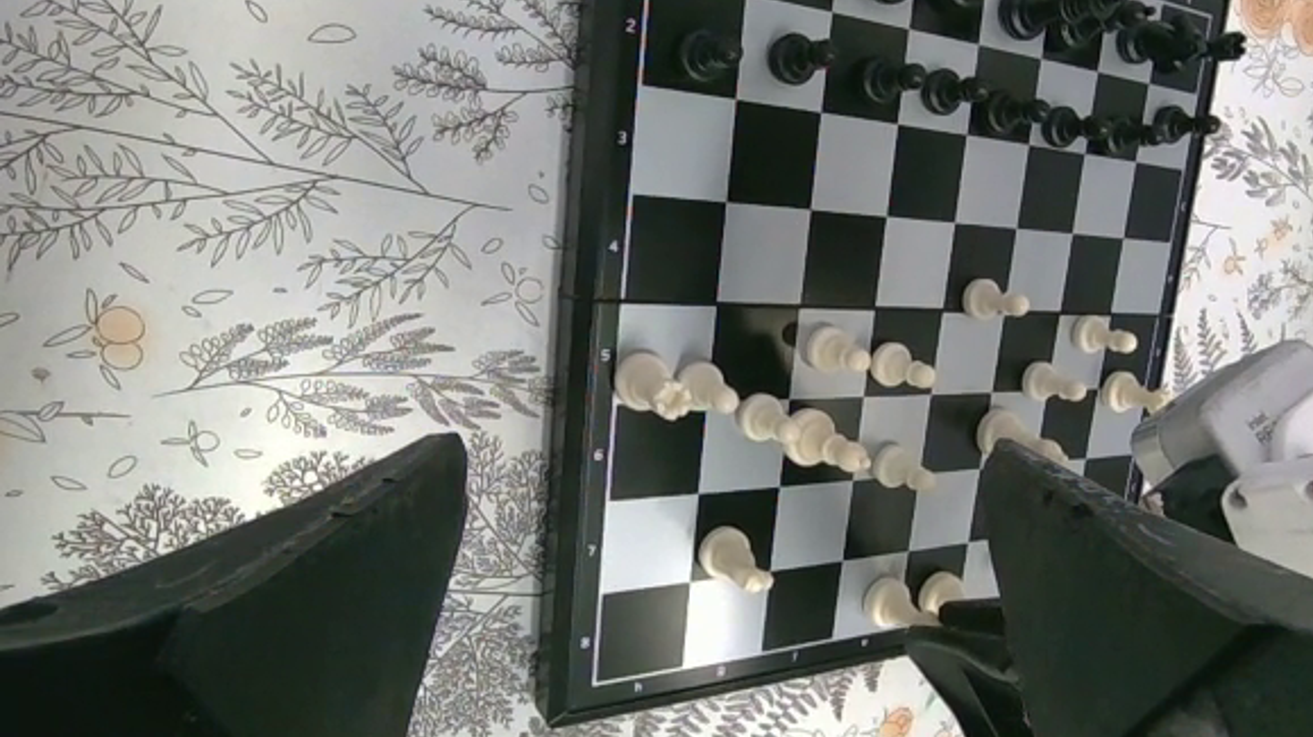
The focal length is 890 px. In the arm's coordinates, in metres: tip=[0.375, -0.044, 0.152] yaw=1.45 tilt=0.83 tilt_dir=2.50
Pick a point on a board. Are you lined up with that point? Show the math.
Board: at (749, 209)
Going straight down, the gripper lands at: (501, 330)
Gap right in the picture ≈ 0.075 m
Gap up in the picture ≈ 0.037 m
Picture right, in the arm's axes = (cos(yaw), sin(yaw)) = (cos(1.45), sin(1.45)) = (0.121, 0.993)
Picture up, in the arm's axes = (-sin(yaw), cos(yaw)) = (-0.993, 0.121)
Move = gap right × picture right + gap up × picture up = 0.075 × (0.121, 0.993) + 0.037 × (-0.993, 0.121) = (-0.028, 0.079) m
New position = tip + move = (0.375, -0.044) + (-0.028, 0.079) = (0.347, 0.035) m
Length of the move = √((-0.028)² + 0.079²) = 0.084 m
Lined up (within 0.02 m)? 0.084 ≥ 0.02, so no
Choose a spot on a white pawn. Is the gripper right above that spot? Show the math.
White pawn: at (729, 558)
Going straight down, the gripper lands at: (501, 330)
Gap right in the picture ≈ 0.068 m
Gap up in the picture ≈ -0.078 m
Picture right, in the arm's axes = (cos(yaw), sin(yaw)) = (cos(1.45), sin(1.45)) = (0.121, 0.993)
Picture up, in the arm's axes = (-sin(yaw), cos(yaw)) = (-0.993, 0.121)
Move = gap right × picture right + gap up × picture up = 0.068 × (0.121, 0.993) + (-0.078) × (-0.993, 0.121) = (0.086, 0.058) m
New position = tip + move = (0.375, -0.044) + (0.086, 0.058) = (0.461, 0.014) m
Length of the move = √(0.086² + 0.058²) = 0.104 m
Lined up (within 0.02 m)? 0.104 ≥ 0.02, so no
